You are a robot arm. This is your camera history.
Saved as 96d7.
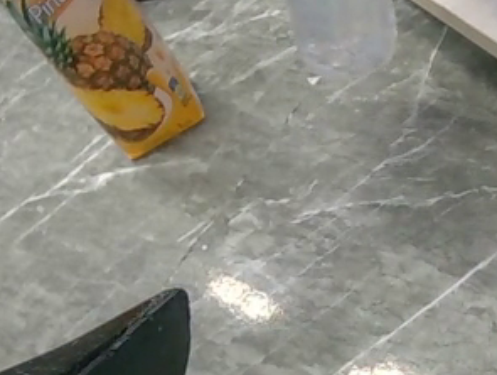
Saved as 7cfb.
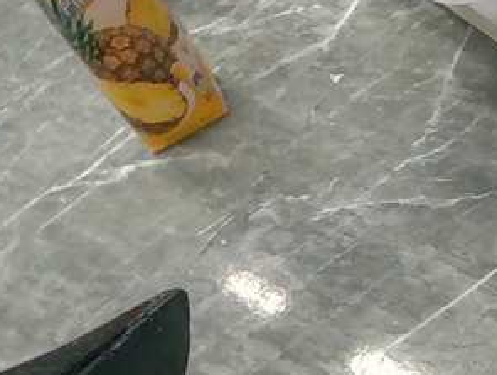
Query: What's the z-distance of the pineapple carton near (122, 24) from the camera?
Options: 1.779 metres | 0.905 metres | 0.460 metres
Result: 0.460 metres
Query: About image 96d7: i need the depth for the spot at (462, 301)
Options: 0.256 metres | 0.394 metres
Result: 0.394 metres
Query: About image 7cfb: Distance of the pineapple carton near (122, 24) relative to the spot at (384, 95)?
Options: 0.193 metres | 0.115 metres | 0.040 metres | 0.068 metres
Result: 0.193 metres
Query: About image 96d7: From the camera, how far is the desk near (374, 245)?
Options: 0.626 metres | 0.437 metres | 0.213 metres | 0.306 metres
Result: 0.437 metres
